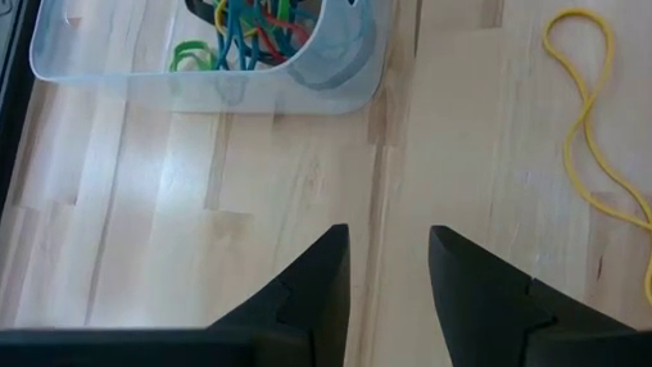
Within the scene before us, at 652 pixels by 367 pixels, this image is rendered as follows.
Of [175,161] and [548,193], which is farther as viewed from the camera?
[175,161]

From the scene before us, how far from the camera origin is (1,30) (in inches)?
84.68

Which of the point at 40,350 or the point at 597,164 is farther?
the point at 597,164

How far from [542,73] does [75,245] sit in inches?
13.45

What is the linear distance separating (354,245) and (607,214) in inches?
4.70

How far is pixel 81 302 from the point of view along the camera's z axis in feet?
1.041

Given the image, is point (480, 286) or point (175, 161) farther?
point (175, 161)

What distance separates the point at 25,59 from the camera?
38.9 centimetres

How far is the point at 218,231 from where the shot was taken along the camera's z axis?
26.8cm

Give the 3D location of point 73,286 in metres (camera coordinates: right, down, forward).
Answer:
(-0.188, 0.077, 0.324)

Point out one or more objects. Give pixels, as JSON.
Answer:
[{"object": "bin", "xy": [208, 77]}, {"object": "yellow band", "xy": [591, 139]}]

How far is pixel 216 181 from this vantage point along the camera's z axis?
27.5 cm

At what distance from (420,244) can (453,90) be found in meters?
0.081

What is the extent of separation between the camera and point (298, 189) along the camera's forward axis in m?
0.245

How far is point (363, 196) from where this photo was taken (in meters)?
0.225

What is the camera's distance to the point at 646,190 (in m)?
0.165

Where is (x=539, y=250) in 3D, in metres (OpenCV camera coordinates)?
(0.096, 0.030, 0.181)

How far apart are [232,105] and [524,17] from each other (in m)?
0.174
